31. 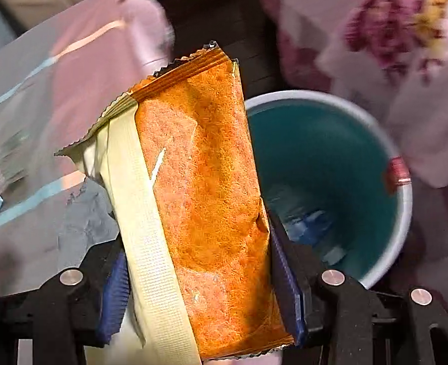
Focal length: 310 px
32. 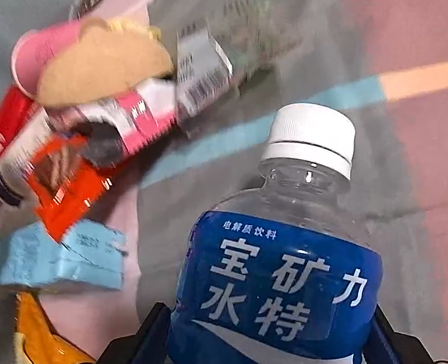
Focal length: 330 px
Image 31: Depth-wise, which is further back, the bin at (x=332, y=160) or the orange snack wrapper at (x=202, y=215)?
the bin

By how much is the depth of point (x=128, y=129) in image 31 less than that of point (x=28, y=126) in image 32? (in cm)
13.5 centimetres

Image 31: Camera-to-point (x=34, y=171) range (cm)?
30.1 centimetres

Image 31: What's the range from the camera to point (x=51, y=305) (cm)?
6.6 centimetres

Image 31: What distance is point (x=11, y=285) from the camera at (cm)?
25.7 centimetres

